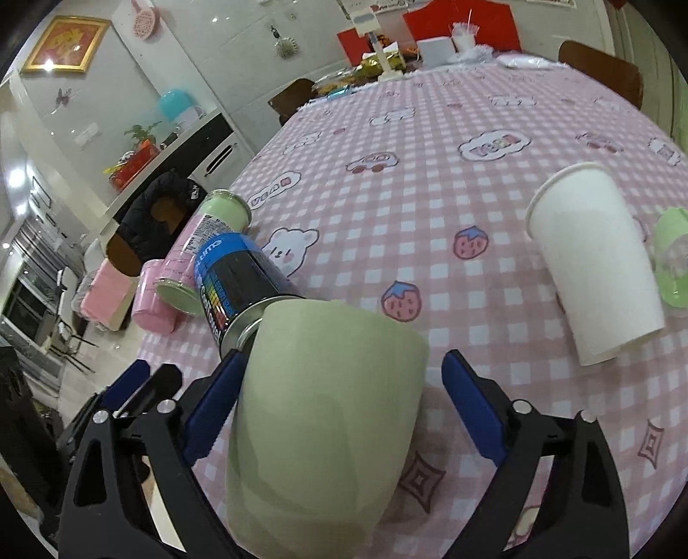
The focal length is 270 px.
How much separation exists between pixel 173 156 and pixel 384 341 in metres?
1.331

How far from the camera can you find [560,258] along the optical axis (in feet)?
0.323

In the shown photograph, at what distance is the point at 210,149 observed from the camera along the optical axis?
115.6 cm

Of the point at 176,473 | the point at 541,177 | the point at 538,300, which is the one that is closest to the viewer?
the point at 176,473

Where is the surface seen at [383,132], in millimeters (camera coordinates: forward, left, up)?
(343, -60, 216)

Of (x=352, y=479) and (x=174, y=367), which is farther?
(x=174, y=367)

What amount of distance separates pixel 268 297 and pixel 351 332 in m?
0.061

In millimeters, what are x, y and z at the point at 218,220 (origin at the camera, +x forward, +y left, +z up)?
(255, 131, 63)

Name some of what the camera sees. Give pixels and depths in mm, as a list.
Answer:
- adjacent can (241, 280): 149 mm

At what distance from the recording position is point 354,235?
229 millimetres

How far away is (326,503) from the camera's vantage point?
6.6cm

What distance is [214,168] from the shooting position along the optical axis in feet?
3.894

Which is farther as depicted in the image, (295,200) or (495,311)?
(295,200)

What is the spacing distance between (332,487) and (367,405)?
3.3 centimetres

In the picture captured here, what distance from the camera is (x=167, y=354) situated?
9.57 inches

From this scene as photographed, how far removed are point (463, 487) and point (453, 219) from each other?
0.185 m

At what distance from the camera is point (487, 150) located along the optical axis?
23.0 cm

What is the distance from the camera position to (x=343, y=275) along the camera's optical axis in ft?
0.676
